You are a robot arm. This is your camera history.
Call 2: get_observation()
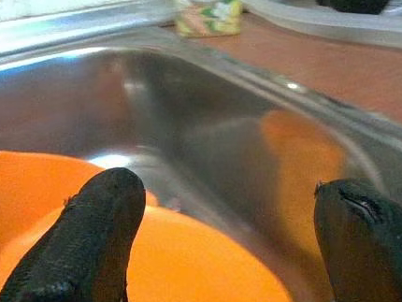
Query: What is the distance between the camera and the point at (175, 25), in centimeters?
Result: 48.0 centimeters
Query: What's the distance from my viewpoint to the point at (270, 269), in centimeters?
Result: 31.3 centimeters
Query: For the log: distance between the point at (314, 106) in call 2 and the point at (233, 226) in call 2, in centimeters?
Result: 14.9 centimeters
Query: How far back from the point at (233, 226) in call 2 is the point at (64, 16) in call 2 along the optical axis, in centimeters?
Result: 9.6 centimeters
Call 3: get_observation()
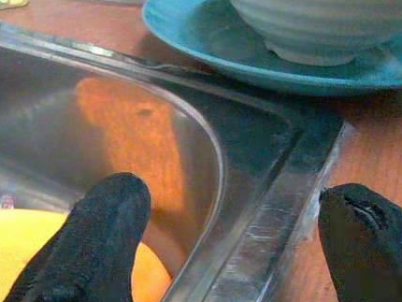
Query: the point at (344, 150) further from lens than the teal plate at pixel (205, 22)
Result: no
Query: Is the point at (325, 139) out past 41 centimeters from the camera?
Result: no
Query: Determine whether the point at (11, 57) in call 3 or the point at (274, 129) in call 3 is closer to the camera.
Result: the point at (274, 129) in call 3
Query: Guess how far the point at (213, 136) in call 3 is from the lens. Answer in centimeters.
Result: 20.6 centimeters
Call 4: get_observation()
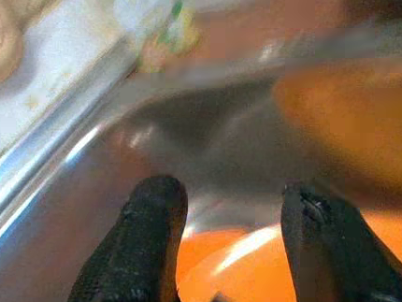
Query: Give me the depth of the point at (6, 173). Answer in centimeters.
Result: 38.0 centimeters
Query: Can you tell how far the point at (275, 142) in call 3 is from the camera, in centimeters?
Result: 19.9 centimeters
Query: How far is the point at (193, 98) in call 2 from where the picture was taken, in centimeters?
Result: 36.8 centimeters
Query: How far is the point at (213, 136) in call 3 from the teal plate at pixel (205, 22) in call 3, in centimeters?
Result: 13.6 centimeters
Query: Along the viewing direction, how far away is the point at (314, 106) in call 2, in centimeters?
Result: 25.5 centimeters
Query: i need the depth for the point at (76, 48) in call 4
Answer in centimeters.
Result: 45.6 centimeters
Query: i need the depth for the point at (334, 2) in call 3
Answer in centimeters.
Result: 19.4 centimeters
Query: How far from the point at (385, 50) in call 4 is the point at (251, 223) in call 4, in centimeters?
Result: 20.6 centimeters
